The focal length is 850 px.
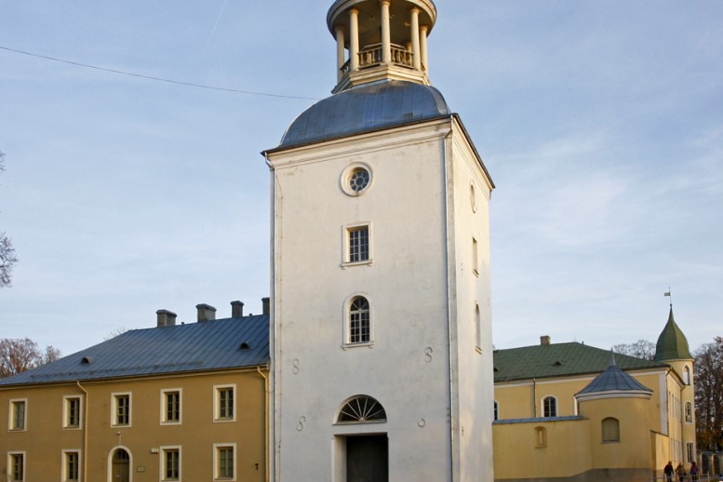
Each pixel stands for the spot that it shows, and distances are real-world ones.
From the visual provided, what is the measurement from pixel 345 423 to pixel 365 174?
27.2 ft

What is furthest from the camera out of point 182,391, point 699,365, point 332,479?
point 699,365

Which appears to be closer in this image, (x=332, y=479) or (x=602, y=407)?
(x=332, y=479)

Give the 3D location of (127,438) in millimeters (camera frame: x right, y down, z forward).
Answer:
(-8966, 7563, 31857)

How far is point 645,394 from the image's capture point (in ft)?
108

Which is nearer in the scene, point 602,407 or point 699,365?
point 602,407

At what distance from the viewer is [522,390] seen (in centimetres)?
5532

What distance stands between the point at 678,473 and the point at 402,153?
2323 centimetres

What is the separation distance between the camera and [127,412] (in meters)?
32.4

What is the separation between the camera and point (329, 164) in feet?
95.5

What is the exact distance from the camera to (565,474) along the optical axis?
3211 cm

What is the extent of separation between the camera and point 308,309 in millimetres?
28389

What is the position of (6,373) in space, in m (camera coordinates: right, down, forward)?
(-23.66, 8.83, 55.13)

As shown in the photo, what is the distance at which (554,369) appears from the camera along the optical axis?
54.9 meters

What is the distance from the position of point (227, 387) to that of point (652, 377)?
30311mm

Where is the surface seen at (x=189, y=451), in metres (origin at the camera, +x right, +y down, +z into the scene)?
(-6.28, 7.69, 30.48)

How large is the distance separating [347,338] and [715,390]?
178ft

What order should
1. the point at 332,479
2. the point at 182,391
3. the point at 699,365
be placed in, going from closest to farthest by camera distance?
the point at 332,479, the point at 182,391, the point at 699,365

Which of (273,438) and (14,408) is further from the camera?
(14,408)

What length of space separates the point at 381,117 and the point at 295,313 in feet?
23.7

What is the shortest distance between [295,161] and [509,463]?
14.2 m

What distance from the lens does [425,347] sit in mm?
26399

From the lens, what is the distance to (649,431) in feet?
107
